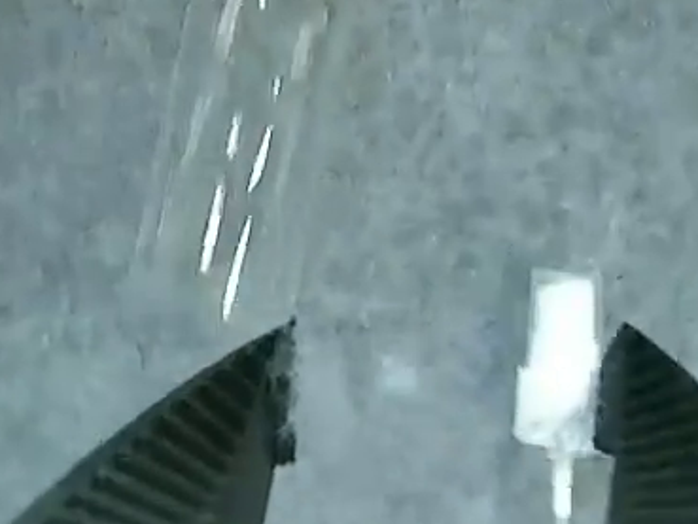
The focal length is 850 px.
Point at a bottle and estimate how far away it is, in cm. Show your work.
Pixel: (224, 235)
Edges: (171, 94), (317, 126)
Size in pixels = √((317 − 171)² + (126 − 94)²) = 149 px
True size ≈ 4.1 cm
Distance = focal length × true size / size in pixels = 850 × 4.1 / 149 = 23.4 cm
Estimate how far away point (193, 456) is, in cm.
10.1
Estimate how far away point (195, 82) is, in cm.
23.0
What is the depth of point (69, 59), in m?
0.237
